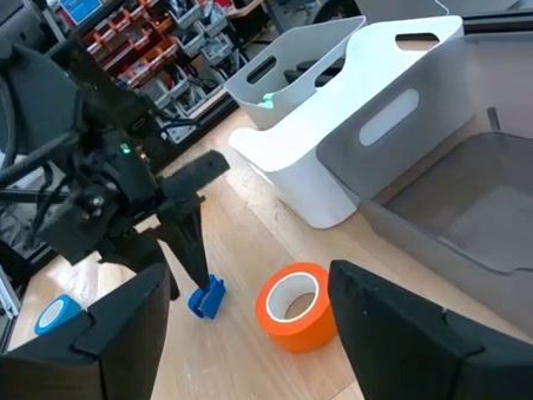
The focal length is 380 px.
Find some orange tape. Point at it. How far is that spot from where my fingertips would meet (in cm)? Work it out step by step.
Where the fingertips would meet: at (248, 276), depth ≈ 10.9 cm
Orange tape: at (300, 333), depth ≈ 25.4 cm
Ahead = object depth - fingertip depth = 25.4 - 10.9 = 14.5 cm
Right of the fingertips ≈ 4.9 cm
Down from the fingertips ≈ 6.3 cm
Distance = sqrt(ahead^2 + right^2 + down^2) = sqrt(14.5^2 + 4.9^2 + 6.3^2) = 16.6 cm
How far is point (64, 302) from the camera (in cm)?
51.1
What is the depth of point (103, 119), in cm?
31.0
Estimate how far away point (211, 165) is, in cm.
29.1
